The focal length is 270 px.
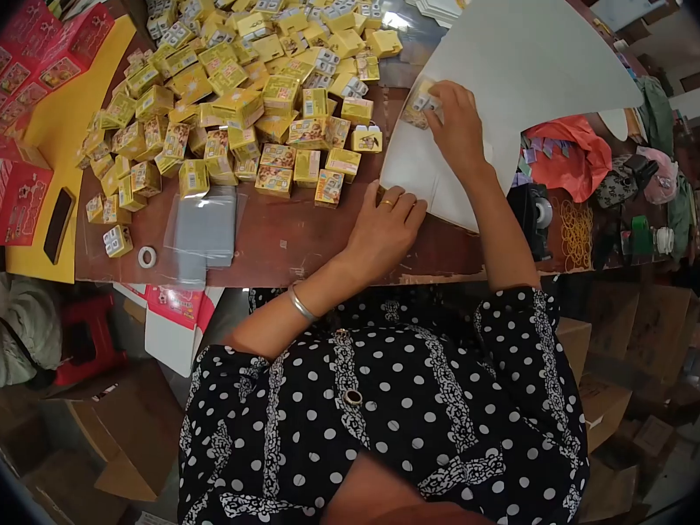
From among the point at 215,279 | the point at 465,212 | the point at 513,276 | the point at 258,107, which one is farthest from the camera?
the point at 465,212

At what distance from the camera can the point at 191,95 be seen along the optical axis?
0.290 m

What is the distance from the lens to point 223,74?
0.929ft

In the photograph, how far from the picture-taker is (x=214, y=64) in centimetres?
28.0

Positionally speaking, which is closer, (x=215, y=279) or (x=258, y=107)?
(x=258, y=107)

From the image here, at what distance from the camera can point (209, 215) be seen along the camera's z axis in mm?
382

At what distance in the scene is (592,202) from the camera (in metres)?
0.496

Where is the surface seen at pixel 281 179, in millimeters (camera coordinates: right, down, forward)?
(-96, -116, 360)

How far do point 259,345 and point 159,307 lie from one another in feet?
2.267

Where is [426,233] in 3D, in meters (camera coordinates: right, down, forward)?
(0.127, -0.048, 0.439)

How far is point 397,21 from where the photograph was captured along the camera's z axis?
36.8 cm

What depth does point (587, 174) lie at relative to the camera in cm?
44.7

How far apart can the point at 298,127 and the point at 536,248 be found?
0.445 meters

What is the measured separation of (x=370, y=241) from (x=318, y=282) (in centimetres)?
8.3

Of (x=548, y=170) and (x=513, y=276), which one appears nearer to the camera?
(x=513, y=276)

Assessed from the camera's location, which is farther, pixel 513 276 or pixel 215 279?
pixel 215 279

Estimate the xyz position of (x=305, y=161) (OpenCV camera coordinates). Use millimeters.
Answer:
(-62, -141, 358)

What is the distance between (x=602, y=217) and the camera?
0.498 metres

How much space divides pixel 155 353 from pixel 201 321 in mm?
281

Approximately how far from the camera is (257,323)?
1.097 ft

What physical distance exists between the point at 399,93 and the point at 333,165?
8.42 inches

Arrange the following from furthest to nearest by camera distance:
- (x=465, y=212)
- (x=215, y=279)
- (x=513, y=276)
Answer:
(x=465, y=212)
(x=215, y=279)
(x=513, y=276)

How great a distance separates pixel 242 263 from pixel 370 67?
38.1 centimetres
